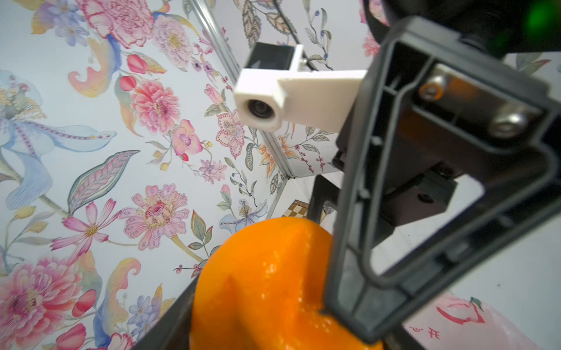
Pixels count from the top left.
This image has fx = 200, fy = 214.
Is the spot at pixel <284, 191> more in the foreground than the spot at pixel <115, 319>?
No
Who's farther from the camera here, the spot at pixel <219, 86> or the spot at pixel <83, 156>?
It's the spot at pixel <219, 86>.
how far between the spot at pixel <196, 282> and the spot at pixel <284, 191>
Report lengths in cm.
Just about 73 cm.
I'd like the distance from the camera to the spot at pixel <112, 314>. Report lengths in cm.
It's roughly 38 cm from the lens.
Distance of the spot at pixel <196, 282> from camera < 3 cm?
No
The spot at pixel <219, 86> to the spot at pixel <115, 319>, how far in cm?
I'd say 64 cm.
Let me know the depth of the spot at pixel <151, 189>. Report lengths in cm.
Around 47 cm.
